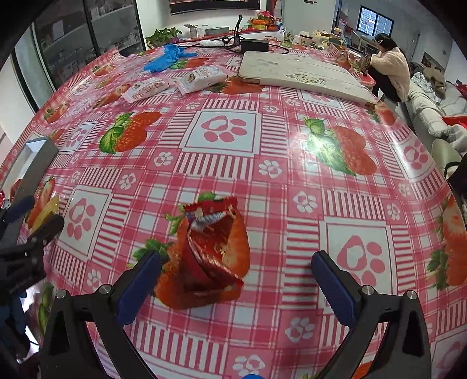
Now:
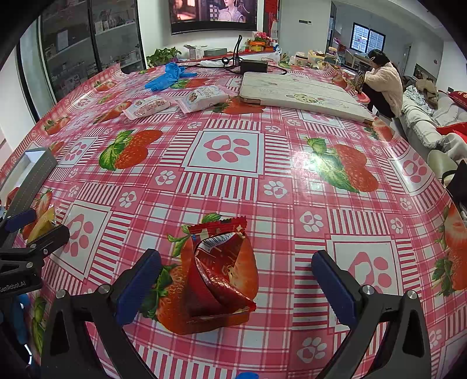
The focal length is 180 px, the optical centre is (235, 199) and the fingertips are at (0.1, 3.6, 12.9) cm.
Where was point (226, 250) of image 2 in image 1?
[218, 229]
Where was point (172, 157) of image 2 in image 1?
[170, 139]
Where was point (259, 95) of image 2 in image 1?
[258, 74]
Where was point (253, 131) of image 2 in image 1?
[251, 111]
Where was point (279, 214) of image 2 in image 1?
[273, 194]
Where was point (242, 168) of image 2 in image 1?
[239, 148]
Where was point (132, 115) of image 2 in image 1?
[130, 98]
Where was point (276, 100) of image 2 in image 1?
[276, 80]
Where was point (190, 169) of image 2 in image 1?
[187, 149]
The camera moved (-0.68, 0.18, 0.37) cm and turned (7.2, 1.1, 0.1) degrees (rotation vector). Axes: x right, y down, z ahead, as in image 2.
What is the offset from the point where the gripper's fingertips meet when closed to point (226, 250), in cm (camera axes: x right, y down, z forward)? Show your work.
Match in image 1: (218, 229)
Lens distortion: small
Corrected for the turn = (218, 229) rotated by (-7.2, -1.1, -0.1) degrees = (214, 253)
Parallax in x = 214 − 226 = -12 px
Pixels from centre = 214 − 235 = -21 px
Depth = (focal length × move right − pixels from centre × move ahead) ÷ parallax = (180 × (-0.68) − (-21) × 0.37) ÷ (-12) = (-122.4 − (-7.77)) ÷ (-12) = -114.63 ÷ (-12) = 9.6 cm
Right of the camera = (x − centre x) × depth ÷ focal length = (226 − 235) × 9.6 ÷ 180 = -0.5 cm
Down from the camera = (y − centre y) × depth ÷ focal length = (250 − 199) × 9.6 ÷ 180 = 2.7 cm
Offset = (right, down, depth) − fingertips = (-0.5, 2.7, 9.6) − (0.1, 3.6, 12.9) = (-0.6, -0.9, -3.3) cm
Is that point where the fingertips would close? maybe
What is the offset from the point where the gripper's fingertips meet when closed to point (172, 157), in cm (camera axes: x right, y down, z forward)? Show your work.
Match in image 1: (170, 139)
Lens distortion: small
Corrected for the turn = (170, 139) rotated by (-7.2, -1.1, -0.1) degrees = (168, 163)
Parallax in y = 163 − 157 = 6 px, too small to triangulate
Depth ≈ 17.2 cm
Right of the camera ≈ -6.4 cm
Down from the camera ≈ -4.2 cm
Offset = (right, down, depth) − fingertips = (-6.4, -4.2, 17.2) − (0.1, 3.6, 12.9) = (-6.5, -7.8, 4.3) cm
Is that point where the fingertips would close? no
